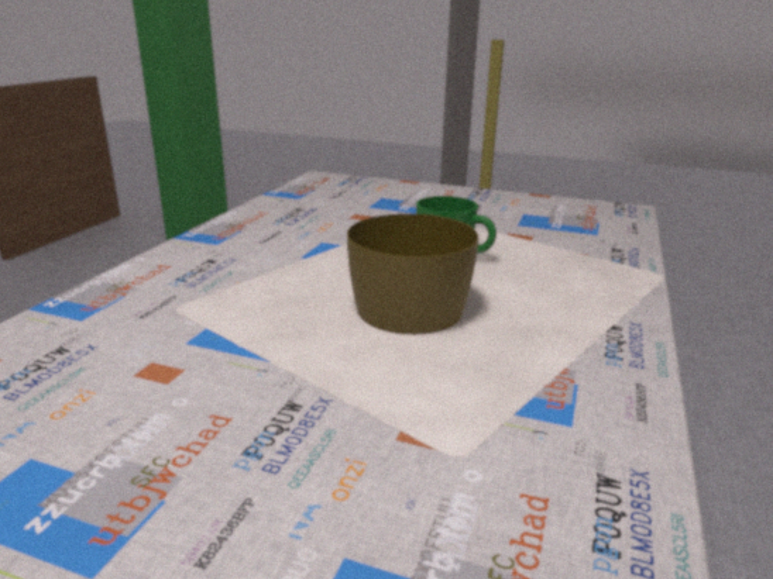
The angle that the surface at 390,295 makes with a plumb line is 7°.
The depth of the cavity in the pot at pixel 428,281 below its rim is 7.6 cm.
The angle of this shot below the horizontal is 24°.
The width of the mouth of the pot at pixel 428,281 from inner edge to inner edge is 11.8 cm.
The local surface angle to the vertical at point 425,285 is 5°.
